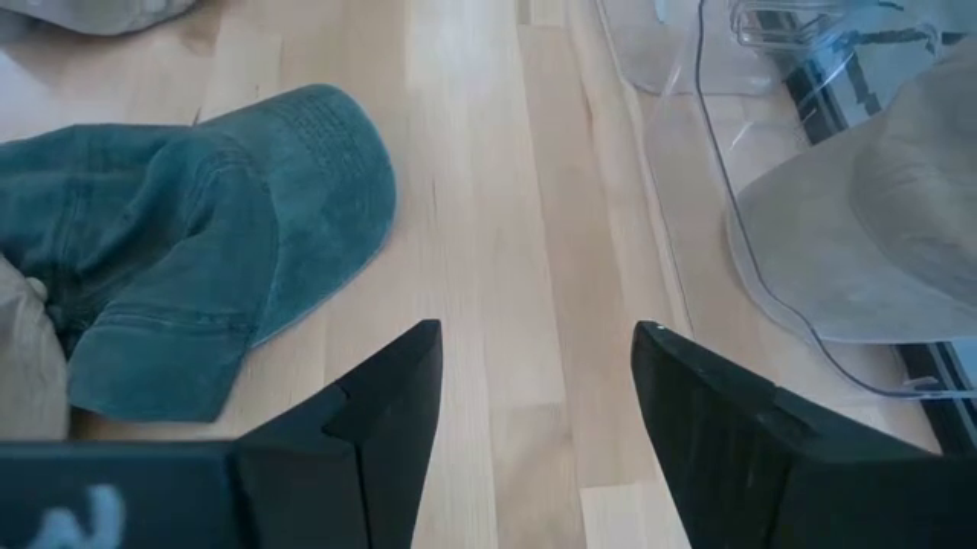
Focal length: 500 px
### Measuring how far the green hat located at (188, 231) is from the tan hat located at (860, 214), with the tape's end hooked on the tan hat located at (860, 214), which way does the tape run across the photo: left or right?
Left

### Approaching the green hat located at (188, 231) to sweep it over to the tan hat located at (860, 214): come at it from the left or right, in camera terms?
Left

